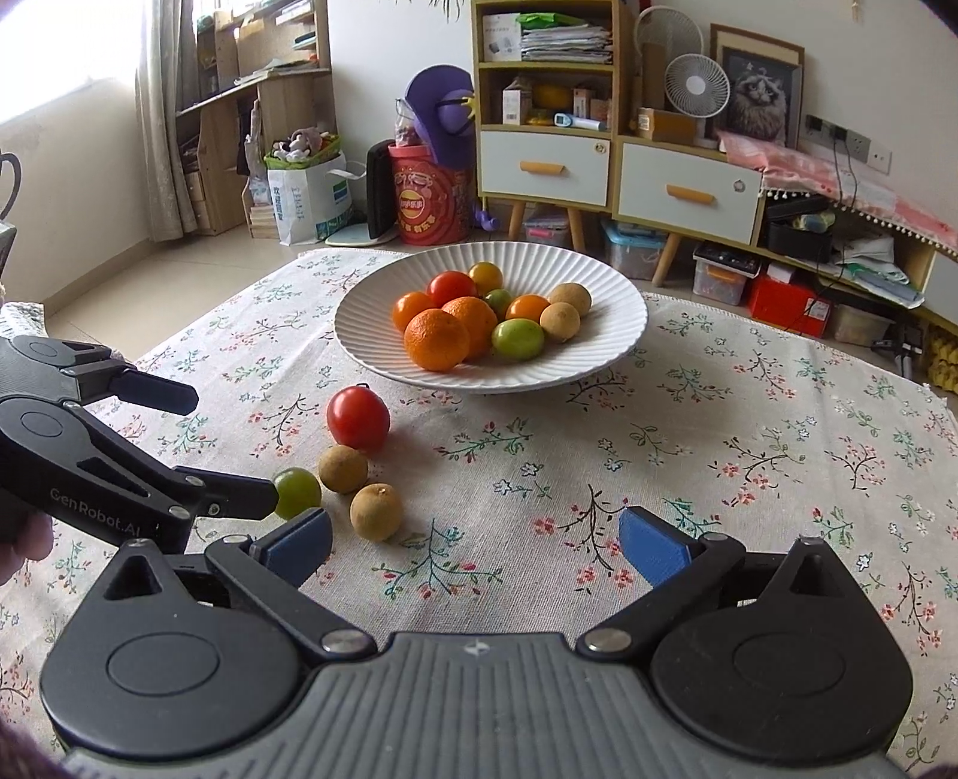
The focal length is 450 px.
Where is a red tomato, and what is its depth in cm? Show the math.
Position in the image: (357, 414)
Edges: (328, 405), (388, 428)
Size in the image = sqrt((388 - 328)^2 + (428 - 405)^2) = 64 px
Actual size ≈ 3.5 cm
Depth = focal length * actual size / size in the image = 450 * 3.5 / 64 = 24.6 cm
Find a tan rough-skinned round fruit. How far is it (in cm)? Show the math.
Position in the image: (377, 507)
Edges: (364, 488), (388, 537)
Size in the image = sqrt((388 - 364)^2 + (537 - 488)^2) = 55 px
Actual size ≈ 2.5 cm
Depth = focal length * actual size / size in the image = 450 * 2.5 / 55 = 20.5 cm
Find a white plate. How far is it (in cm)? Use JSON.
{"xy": [533, 269], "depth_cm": 34.7}
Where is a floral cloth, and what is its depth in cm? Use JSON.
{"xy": [743, 428], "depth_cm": 24.3}
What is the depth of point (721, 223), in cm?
90.1
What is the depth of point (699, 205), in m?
0.90
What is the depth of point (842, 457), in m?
0.21
